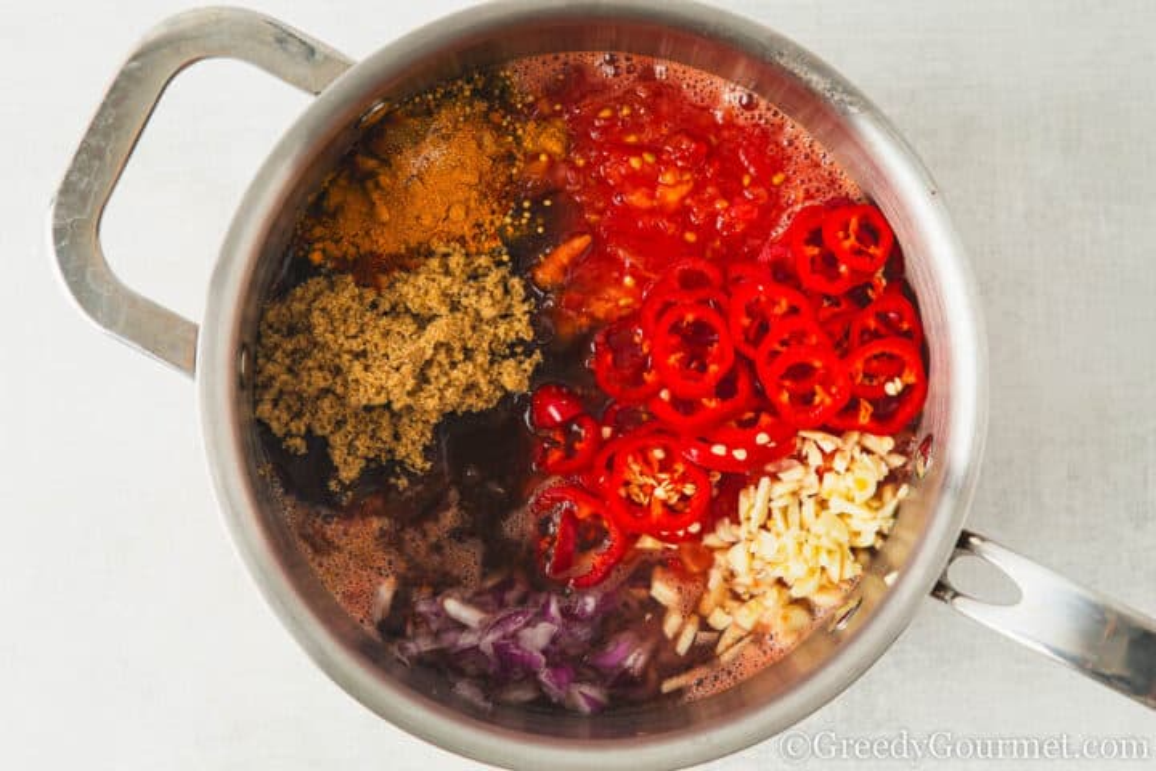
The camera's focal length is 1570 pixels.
Does the minced garlic pile at pixel (792, 543) sit beyond the 70 cm mark from the camera? Answer: no
Depth of the ground turmeric from the viewer (centimeters)? Just the number. Answer: 40.5
Range to the sliced red chili at pixel (657, 487) (centimeters)? Just the number. Answer: 40.7
distance from camera to the brown sugar pile at pixel (394, 357) (centimeters)? Just the number. Answer: 39.7
